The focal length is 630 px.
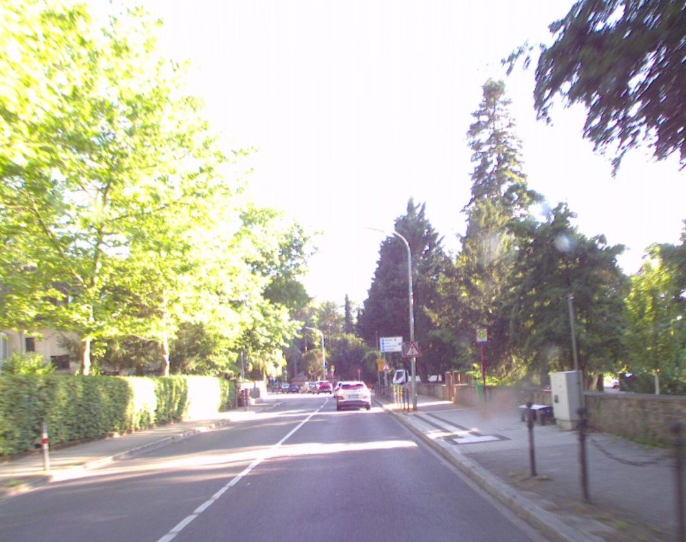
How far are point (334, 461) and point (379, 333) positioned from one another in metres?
48.9

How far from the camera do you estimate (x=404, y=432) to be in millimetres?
18821

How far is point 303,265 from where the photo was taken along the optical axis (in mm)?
50883

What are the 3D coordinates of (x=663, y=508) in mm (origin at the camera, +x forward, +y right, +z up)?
(6120, 3266, -2375)

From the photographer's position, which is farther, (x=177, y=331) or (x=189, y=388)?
(x=177, y=331)

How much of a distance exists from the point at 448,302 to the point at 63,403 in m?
18.1

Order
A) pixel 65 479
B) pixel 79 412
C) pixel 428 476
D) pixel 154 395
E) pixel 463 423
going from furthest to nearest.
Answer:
pixel 154 395 → pixel 463 423 → pixel 79 412 → pixel 65 479 → pixel 428 476

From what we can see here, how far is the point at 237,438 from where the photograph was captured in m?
18.6

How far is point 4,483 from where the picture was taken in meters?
10.6

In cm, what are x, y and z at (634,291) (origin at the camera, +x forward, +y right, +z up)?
(1679, 771, -58)

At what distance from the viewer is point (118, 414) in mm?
19604

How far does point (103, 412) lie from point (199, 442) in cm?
310

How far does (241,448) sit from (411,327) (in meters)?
41.7

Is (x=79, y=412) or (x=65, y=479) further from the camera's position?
(x=79, y=412)

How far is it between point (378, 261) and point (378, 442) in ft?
146

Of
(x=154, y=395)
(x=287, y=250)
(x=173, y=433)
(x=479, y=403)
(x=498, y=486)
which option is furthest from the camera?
(x=287, y=250)

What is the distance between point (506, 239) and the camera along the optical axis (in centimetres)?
2892

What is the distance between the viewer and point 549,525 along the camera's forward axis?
5.84m

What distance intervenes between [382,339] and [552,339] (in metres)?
30.3

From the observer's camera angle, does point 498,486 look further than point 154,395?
No

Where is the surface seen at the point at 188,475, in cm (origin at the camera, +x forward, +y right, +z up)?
(1078, -278, -360)

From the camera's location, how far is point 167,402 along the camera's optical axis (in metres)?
25.2

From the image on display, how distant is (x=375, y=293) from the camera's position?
2336 inches
